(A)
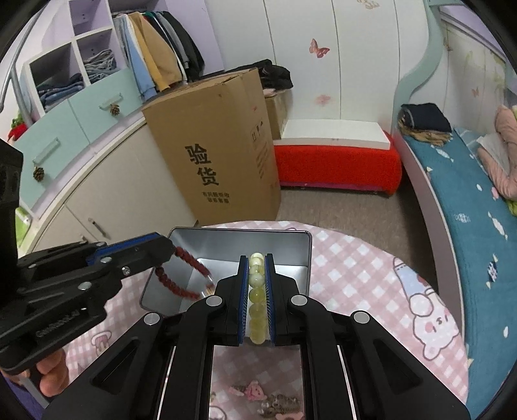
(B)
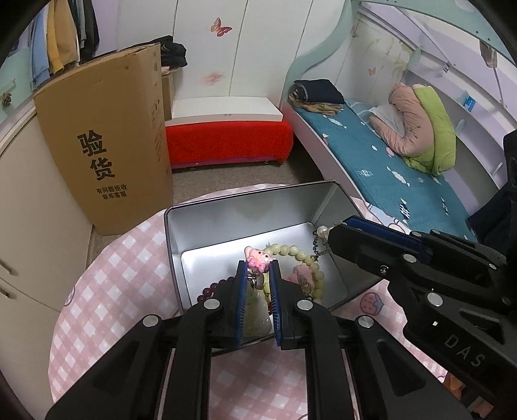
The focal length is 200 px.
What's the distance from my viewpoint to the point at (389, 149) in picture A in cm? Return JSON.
{"estimate_cm": 90.8}
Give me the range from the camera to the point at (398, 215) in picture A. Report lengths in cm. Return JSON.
{"estimate_cm": 102.2}
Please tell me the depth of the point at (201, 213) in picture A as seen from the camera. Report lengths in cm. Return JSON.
{"estimate_cm": 113.1}
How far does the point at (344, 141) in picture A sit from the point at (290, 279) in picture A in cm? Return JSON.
{"estimate_cm": 110.1}
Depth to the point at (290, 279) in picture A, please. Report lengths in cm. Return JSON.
{"estimate_cm": 9.8}
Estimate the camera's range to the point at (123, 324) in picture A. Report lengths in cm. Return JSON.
{"estimate_cm": 20.0}
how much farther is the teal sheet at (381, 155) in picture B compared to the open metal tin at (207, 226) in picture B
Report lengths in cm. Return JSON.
{"estimate_cm": 83.5}
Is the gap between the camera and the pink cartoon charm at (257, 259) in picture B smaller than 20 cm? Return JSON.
{"estimate": true}
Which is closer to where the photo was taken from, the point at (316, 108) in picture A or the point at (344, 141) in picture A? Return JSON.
{"estimate": "point at (344, 141) in picture A"}
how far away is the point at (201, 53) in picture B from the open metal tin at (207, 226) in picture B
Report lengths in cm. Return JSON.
{"estimate_cm": 127.7}
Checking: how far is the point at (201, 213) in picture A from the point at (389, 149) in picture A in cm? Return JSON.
{"estimate_cm": 115.3}
